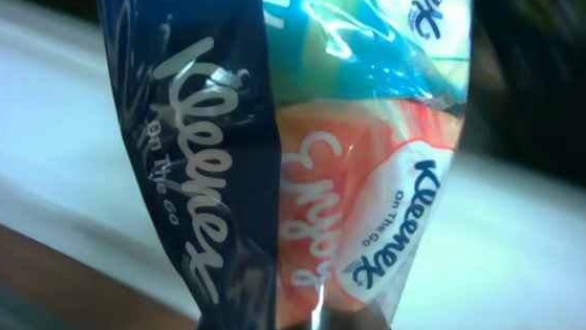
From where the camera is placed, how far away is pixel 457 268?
1.067 ft

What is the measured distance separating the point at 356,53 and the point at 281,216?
1.37 inches

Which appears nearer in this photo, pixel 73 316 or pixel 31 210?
pixel 73 316

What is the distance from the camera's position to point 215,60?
64 millimetres

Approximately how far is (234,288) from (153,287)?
1.686 feet

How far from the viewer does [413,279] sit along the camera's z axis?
0.353m

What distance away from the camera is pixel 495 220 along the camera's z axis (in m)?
0.282

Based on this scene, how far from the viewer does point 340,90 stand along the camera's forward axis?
66mm

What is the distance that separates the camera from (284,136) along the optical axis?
65 mm

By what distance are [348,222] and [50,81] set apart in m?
0.400

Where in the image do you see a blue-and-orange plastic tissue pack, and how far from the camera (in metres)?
(308, 144), 0.065 metres

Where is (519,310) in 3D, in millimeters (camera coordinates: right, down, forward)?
(226, 145, 331)

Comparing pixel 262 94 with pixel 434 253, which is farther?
pixel 434 253

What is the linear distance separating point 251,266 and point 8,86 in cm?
44.8

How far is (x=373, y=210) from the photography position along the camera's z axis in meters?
0.071

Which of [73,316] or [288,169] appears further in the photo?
[73,316]

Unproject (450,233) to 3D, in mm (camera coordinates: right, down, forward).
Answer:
(142, 61, 303)

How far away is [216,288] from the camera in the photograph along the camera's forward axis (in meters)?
0.068
